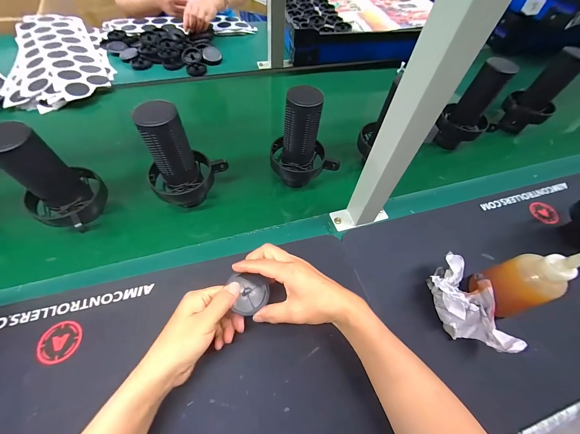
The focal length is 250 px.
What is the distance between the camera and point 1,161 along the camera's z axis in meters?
0.290

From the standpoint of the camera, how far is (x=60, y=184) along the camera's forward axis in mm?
357

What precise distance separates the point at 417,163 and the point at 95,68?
33.15 inches

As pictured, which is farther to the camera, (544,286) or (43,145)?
(43,145)

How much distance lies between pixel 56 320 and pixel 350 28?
0.872 meters

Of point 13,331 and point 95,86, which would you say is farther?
point 95,86

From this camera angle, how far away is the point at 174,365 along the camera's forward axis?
0.782 ft

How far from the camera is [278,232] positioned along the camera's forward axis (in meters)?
0.412

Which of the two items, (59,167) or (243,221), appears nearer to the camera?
(59,167)

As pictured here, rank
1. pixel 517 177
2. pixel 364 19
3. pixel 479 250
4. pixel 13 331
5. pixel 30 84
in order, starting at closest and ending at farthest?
1. pixel 13 331
2. pixel 479 250
3. pixel 517 177
4. pixel 30 84
5. pixel 364 19

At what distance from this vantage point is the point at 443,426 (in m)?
0.222

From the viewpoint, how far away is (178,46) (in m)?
0.684

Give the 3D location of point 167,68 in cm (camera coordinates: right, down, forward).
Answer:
(-32.5, -39.4, 66.1)

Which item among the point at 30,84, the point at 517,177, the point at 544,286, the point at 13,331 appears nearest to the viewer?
the point at 544,286

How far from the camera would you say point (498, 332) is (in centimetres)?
30.4

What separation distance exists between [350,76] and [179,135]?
41.5 centimetres

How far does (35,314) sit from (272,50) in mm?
702

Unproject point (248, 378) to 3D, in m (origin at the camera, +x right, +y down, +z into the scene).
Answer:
(-0.049, 0.192, 0.295)

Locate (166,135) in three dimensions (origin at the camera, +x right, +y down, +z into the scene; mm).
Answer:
(-155, -102, 314)

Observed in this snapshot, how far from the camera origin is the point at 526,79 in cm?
53.1

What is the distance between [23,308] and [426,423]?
488 mm

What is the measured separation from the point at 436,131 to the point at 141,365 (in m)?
0.654

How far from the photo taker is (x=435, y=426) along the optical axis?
22.4 cm
